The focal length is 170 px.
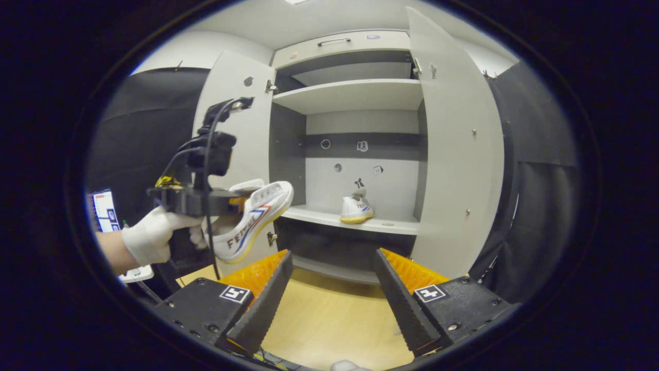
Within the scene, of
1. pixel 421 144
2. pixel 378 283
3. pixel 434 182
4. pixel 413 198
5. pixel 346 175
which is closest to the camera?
pixel 434 182

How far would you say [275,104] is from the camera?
1.589ft

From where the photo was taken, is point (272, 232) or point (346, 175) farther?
point (346, 175)

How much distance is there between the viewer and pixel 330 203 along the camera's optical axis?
734 millimetres

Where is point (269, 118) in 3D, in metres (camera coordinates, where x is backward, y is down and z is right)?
(-0.467, -0.265, -0.202)

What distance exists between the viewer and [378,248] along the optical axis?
0.61 m

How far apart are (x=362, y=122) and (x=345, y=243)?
1.903 ft

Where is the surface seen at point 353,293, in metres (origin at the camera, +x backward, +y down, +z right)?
(-0.483, 0.424, 0.080)

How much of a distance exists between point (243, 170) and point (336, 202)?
17.05 inches

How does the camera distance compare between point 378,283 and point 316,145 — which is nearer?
point 378,283

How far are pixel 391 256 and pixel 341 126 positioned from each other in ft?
2.11

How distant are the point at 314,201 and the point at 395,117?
1.780 feet

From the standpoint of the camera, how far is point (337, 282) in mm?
555

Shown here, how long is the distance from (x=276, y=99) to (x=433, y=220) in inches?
23.46

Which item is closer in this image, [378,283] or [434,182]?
[434,182]

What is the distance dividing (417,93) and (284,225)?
698 mm

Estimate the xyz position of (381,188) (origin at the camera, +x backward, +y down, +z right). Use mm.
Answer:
(-640, -4, 199)

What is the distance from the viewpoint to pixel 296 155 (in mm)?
669

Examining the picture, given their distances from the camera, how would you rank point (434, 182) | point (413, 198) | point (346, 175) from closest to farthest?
point (434, 182), point (413, 198), point (346, 175)

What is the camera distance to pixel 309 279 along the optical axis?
0.57 meters

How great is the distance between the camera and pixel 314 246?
0.65 metres

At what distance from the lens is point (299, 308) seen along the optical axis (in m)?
0.40

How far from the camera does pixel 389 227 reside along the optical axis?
40.3 centimetres
